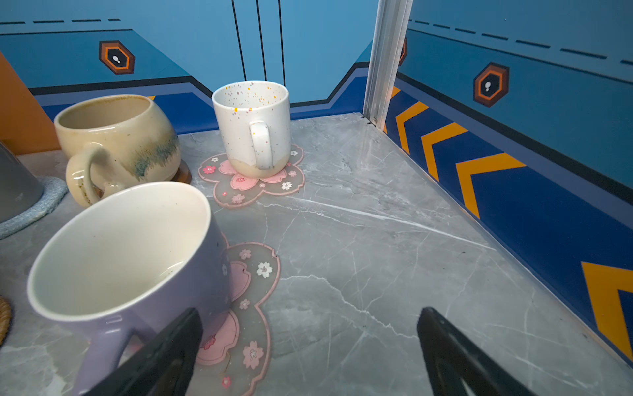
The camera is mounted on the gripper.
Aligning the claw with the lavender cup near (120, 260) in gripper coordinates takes 0.14 metres to the left and 0.03 metres down.
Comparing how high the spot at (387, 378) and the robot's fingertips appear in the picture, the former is lower.
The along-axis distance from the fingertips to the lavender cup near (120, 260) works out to 0.06 metres.
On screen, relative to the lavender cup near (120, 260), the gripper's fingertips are lower.
